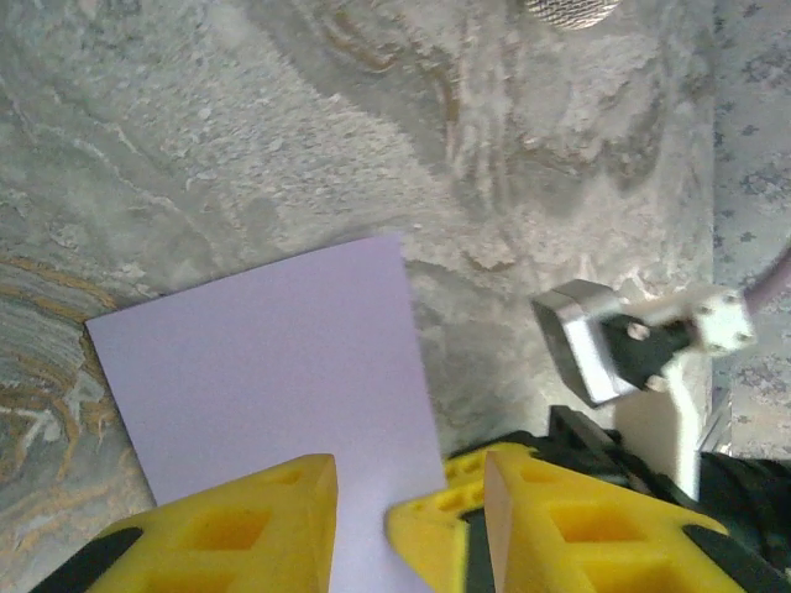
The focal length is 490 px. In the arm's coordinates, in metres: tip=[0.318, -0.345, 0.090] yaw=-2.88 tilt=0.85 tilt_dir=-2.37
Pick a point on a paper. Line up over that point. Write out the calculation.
Paper: pixel (242, 373)
Spot straight below the gripper: (231, 399)
Offset right in the picture ≈ 0.004 m
Offset up in the picture ≈ 0.007 m
Picture right, in the arm's axes = (cos(yaw), sin(yaw)) = (cos(-2.88), sin(-2.88)) = (-0.966, -0.259)
Picture up, in the arm's axes = (-sin(yaw), cos(yaw)) = (0.259, -0.966)
Move = offset right × picture right + offset up × picture up = 0.004 × (-0.966, -0.259) + 0.007 × (0.259, -0.966) = (-0.002, -0.008) m
Goal = tip + move = (0.318, -0.345) + (-0.002, -0.008) = (0.316, -0.353) m
Distance to move = √((-0.002)² + (-0.008)²) = 0.008 m
Lined up to begin with (within 0.02 m)? 0.008 < 0.02, so yes
